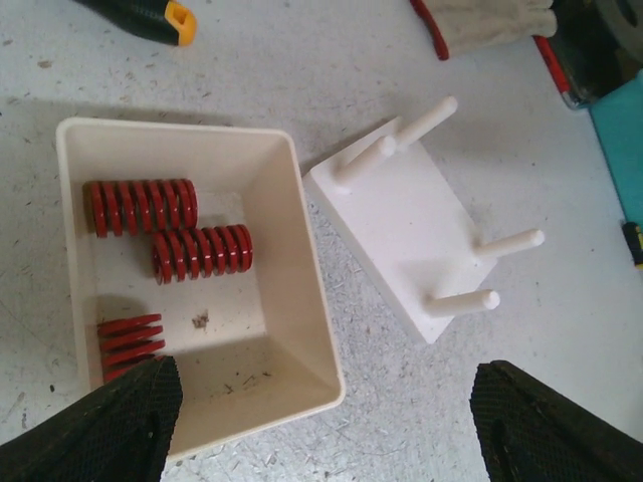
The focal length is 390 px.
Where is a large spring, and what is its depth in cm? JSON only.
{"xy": [133, 206], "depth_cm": 20.3}
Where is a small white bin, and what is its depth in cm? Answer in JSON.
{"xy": [262, 369], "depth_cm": 24.1}
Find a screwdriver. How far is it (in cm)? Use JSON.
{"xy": [159, 20], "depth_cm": 24.6}
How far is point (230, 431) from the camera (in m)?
0.165
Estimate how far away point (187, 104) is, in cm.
26.8
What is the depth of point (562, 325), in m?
0.402
